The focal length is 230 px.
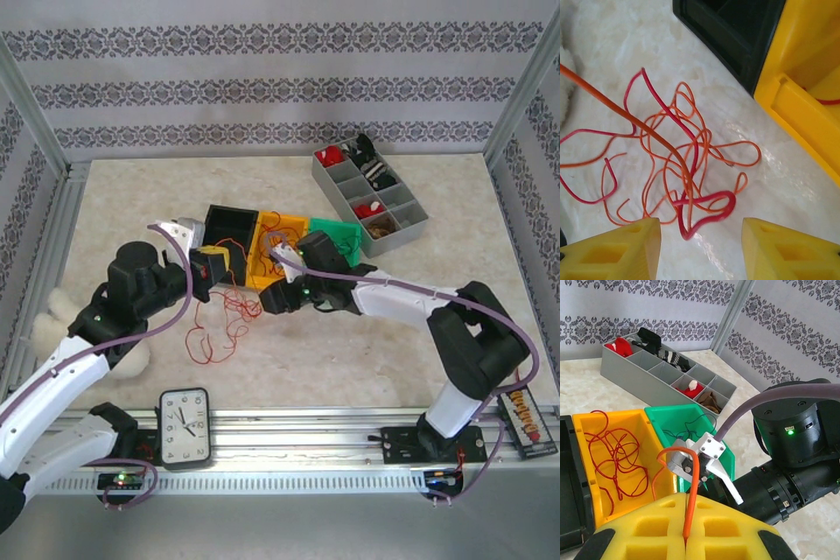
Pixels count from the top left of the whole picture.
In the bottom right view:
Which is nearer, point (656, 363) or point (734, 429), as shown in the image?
point (656, 363)

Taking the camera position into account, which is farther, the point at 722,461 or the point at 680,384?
the point at 680,384

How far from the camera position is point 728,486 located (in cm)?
22.0

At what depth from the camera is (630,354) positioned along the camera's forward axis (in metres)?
0.55

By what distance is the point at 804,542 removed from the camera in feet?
1.43

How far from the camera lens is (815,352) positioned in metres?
0.69

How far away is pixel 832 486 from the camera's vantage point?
0.23m

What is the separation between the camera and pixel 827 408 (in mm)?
190

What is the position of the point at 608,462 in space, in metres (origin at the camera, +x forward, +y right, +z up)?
(0.390, -0.160, -0.074)

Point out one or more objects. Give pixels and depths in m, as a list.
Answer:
- yellow bin (609, 416): 0.369 m

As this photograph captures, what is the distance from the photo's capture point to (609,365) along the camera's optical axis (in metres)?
0.53

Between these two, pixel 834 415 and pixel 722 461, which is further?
pixel 722 461

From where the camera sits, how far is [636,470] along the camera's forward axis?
0.40m

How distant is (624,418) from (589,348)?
0.31 m

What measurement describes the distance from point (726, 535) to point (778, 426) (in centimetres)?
13.6

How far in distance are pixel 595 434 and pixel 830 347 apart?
0.66m

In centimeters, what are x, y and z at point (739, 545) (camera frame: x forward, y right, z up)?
(6.0, 1.0, -3.3)

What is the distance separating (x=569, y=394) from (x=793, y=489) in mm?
455
